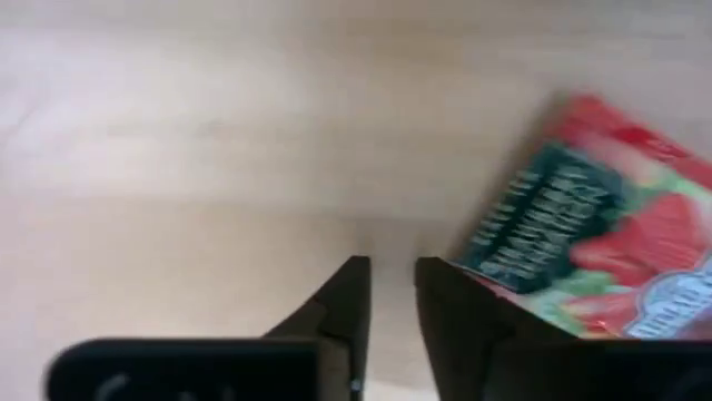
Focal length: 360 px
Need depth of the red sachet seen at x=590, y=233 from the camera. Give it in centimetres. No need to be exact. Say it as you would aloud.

Ten centimetres.

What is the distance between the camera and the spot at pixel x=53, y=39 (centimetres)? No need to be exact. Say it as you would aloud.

Nine centimetres.

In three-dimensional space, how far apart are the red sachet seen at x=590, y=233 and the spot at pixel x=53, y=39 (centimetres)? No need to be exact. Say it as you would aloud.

Fourteen centimetres.

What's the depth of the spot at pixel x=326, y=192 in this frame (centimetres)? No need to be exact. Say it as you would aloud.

Ten centimetres.

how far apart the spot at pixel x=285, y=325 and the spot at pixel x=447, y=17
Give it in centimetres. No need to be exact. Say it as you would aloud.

Seven centimetres.

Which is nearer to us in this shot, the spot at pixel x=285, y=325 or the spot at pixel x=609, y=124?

The spot at pixel x=285, y=325.

